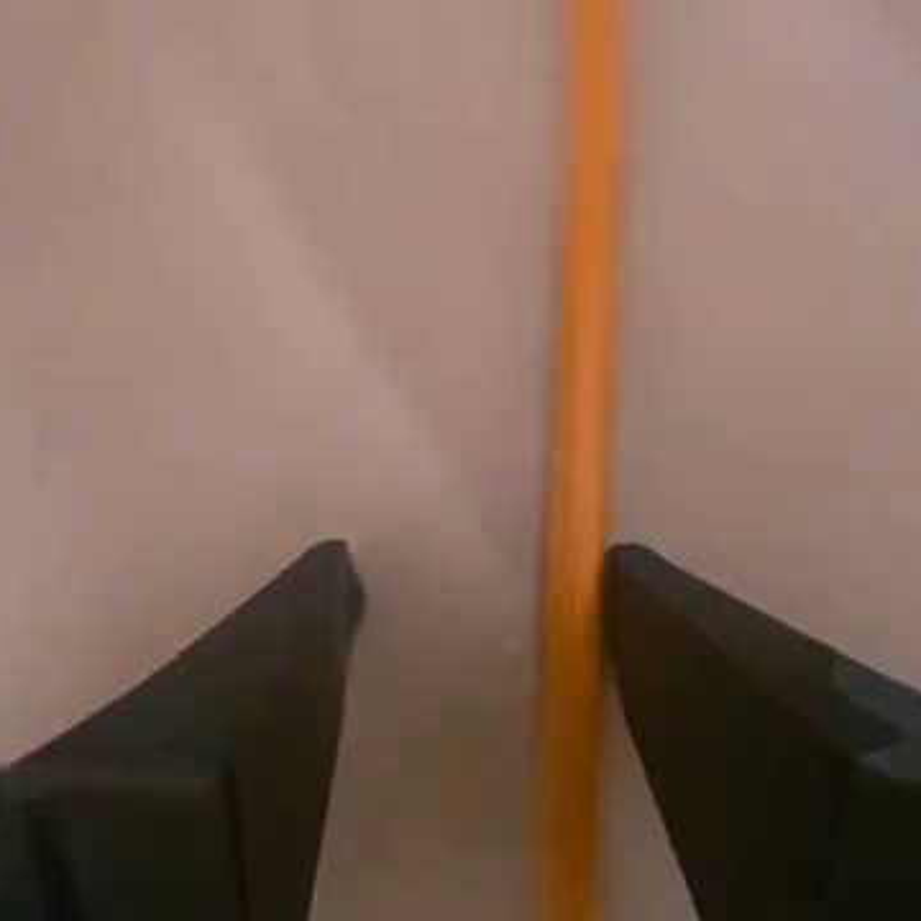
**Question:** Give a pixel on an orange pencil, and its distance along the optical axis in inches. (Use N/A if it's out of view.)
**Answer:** (576,535), 4.1 inches

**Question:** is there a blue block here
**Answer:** no

